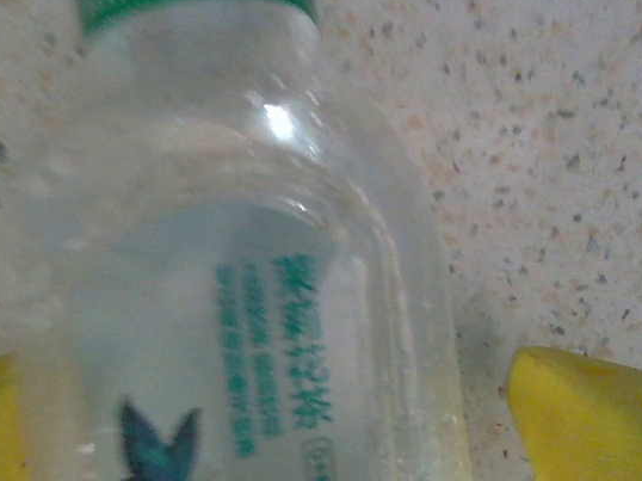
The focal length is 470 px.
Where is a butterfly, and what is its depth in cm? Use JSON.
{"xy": [152, 460], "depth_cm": 8.0}
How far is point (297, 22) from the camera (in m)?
0.103
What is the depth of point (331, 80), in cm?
10.7
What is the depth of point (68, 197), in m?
0.102
